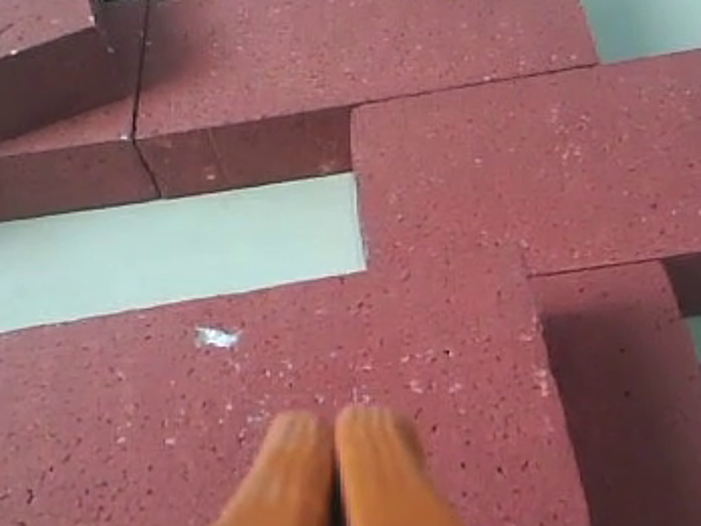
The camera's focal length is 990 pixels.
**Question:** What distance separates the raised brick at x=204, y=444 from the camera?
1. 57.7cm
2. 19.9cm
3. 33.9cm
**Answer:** 3

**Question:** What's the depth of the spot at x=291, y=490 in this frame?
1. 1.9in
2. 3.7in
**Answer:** 2

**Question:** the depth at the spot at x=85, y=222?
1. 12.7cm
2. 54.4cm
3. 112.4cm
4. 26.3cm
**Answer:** 2

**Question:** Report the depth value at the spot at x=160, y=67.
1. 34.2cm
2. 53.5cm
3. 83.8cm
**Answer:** 2

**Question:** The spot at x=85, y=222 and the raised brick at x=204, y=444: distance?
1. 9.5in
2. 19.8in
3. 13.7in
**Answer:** 1

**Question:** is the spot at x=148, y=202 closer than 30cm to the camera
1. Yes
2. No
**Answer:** 2

